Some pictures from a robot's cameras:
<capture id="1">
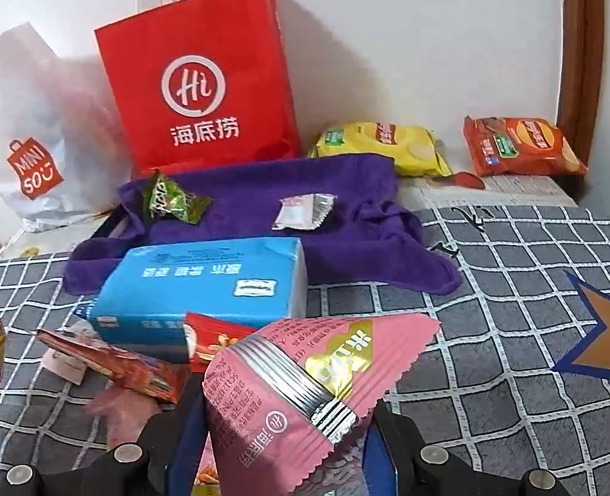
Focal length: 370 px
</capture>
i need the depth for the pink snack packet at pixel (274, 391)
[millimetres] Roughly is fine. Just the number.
91
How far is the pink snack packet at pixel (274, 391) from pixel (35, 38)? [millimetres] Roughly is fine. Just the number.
578
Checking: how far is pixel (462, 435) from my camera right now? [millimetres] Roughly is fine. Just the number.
193
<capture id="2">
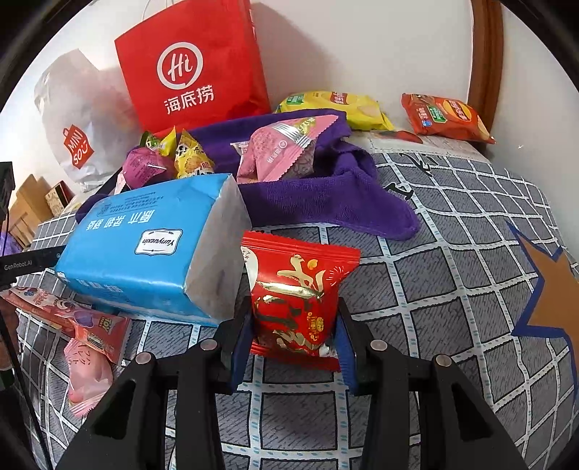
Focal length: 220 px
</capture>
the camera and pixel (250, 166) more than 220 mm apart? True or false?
False.
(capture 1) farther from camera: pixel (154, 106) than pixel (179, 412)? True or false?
True.
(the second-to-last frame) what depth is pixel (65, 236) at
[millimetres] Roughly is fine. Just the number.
475
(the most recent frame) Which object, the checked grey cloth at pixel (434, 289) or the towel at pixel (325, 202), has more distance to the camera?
towel
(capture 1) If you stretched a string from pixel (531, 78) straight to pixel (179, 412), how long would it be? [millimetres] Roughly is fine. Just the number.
659
